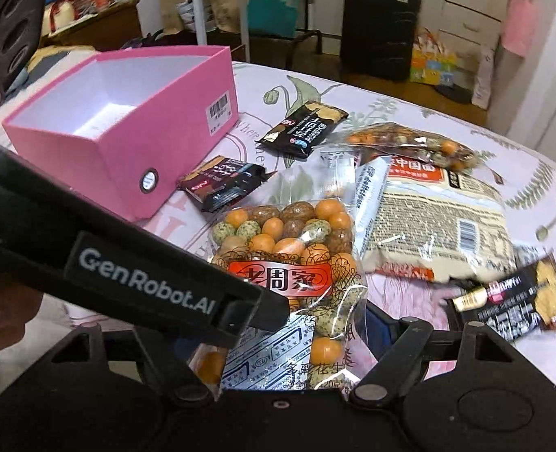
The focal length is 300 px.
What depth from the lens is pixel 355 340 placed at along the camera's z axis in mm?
127

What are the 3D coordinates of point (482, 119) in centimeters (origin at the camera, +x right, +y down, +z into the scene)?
(106.3, -56.4, 125.3)

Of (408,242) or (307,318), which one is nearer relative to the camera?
(307,318)

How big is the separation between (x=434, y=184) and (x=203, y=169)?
0.23 metres

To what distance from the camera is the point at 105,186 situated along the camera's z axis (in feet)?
0.82

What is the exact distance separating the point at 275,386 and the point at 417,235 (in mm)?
166

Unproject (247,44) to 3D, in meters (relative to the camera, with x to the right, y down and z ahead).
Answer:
(-0.147, -0.883, 1.287)

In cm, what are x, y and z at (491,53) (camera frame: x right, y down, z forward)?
(112.8, -93.6, 112.5)

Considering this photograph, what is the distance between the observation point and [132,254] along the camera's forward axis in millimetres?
61

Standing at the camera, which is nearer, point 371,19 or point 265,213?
point 265,213

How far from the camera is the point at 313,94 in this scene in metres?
0.44

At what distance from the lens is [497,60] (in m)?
1.13

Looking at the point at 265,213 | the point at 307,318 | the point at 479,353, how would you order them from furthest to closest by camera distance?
the point at 265,213 → the point at 307,318 → the point at 479,353

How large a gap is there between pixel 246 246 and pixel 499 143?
17.38 inches

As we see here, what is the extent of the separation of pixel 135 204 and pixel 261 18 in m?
1.45

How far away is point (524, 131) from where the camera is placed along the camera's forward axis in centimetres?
89.1

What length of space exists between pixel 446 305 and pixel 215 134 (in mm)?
310

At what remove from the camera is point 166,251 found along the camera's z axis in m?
0.07

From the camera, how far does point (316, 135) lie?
13.61 inches

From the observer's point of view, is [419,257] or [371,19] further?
[371,19]

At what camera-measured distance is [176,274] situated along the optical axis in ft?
0.23

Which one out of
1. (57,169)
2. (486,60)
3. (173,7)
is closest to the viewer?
(57,169)

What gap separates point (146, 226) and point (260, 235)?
0.17 m
